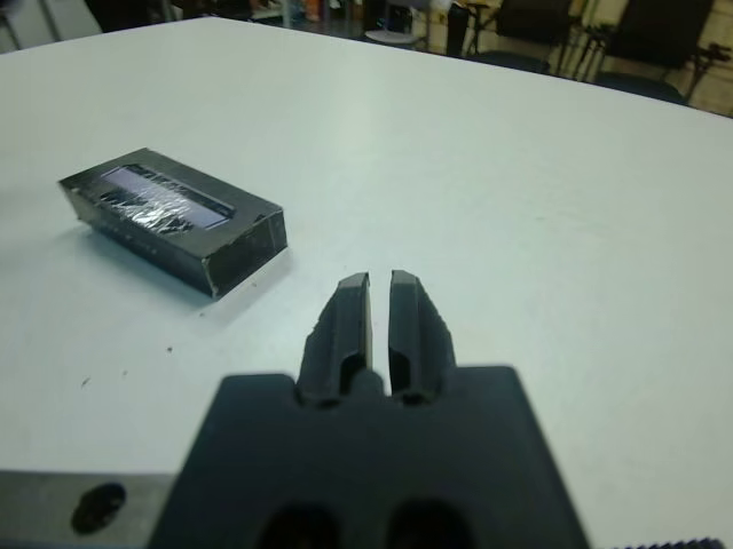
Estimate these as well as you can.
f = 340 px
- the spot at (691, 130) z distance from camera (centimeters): 37.9
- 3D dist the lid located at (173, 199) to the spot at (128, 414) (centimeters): 11.6
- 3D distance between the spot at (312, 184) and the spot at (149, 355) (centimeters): 15.8
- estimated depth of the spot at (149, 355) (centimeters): 14.1
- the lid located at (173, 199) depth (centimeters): 18.6
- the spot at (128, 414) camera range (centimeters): 12.3
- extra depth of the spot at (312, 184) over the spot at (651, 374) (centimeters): 10.0
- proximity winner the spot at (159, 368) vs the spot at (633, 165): spot at (159, 368)
